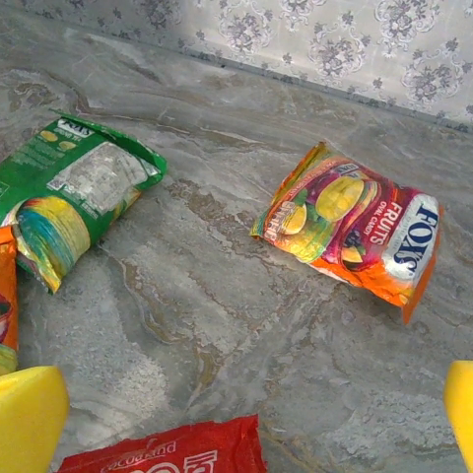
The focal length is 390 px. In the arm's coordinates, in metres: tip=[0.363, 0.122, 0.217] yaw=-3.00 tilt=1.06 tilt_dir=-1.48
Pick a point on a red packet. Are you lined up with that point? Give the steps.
Red packet: at (173, 456)
Where the gripper would land if lowered straight down: (233, 448)
Gap right in the image ≈ -0.032 m
Gap up in the image ≈ -0.004 m
Image right, in the arm's axes = (cos(yaw), sin(yaw)) = (cos(-3.00), sin(-3.00)) = (-0.990, -0.141)
Image up, in the arm's axes = (-sin(yaw), cos(yaw)) = (0.141, -0.990)
Move = gap right · image right + gap up · image up = -0.032 · (-0.990, -0.141) + (-0.004) · (0.141, -0.990) = (0.031, 0.008) m
Goal = tip + move = (0.363, 0.122) + (0.031, 0.008) = (0.394, 0.130) m
Distance to move = √(0.031² + 0.008²) = 0.032 m
Lined up (within 0.02 m)? 0.032 ≥ 0.02, so no
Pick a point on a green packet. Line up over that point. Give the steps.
Green packet: at (65, 192)
Where the gripper would land if lowered straight down: (233, 448)
Gap right in the image ≈ -0.138 m
Gap up in the image ≈ 0.182 m
Image right, in the arm's axes = (cos(yaw), sin(yaw)) = (cos(-3.00), sin(-3.00)) = (-0.990, -0.141)
Image up, in the arm's axes = (-sin(yaw), cos(yaw)) = (0.141, -0.990)
Move = gap right · image right + gap up · image up = -0.138 · (-0.990, -0.141) + 0.182 · (0.141, -0.990) = (0.162, -0.161) m
Goal = tip + move = (0.363, 0.122) + (0.162, -0.161) = (0.525, -0.039) m
Distance to move = √(0.162² + (-0.161)²) = 0.228 m
Lined up to begin with (within 0.02 m)? 0.228 ≥ 0.02, so no
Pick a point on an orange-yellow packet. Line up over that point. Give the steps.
Orange-yellow packet: at (350, 227)
Where the gripper would land if lowered straight down: (233, 448)
Gap right in the image ≈ 0.097 m
Gap up in the image ≈ 0.168 m
Image right, in the arm's axes = (cos(yaw), sin(yaw)) = (cos(-3.00), sin(-3.00)) = (-0.990, -0.141)
Image up, in the arm's axes = (-sin(yaw), cos(yaw)) = (0.141, -0.990)
Move = gap right · image right + gap up · image up = 0.097 · (-0.990, -0.141) + 0.168 · (0.141, -0.990) = (-0.072, -0.180) m
Goal = tip + move = (0.363, 0.122) + (-0.072, -0.180) = (0.291, -0.058) m
Distance to move = √((-0.072)² + (-0.180)²) = 0.194 m
Lined up to begin with (within 0.02 m)? 0.194 ≥ 0.02, so no
